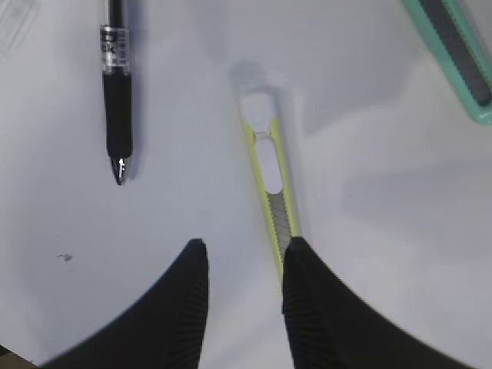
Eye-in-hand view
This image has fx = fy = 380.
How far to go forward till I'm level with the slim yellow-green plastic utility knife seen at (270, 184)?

about 5.4 centimetres

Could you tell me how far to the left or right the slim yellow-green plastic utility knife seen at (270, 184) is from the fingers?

right: 1.3 centimetres

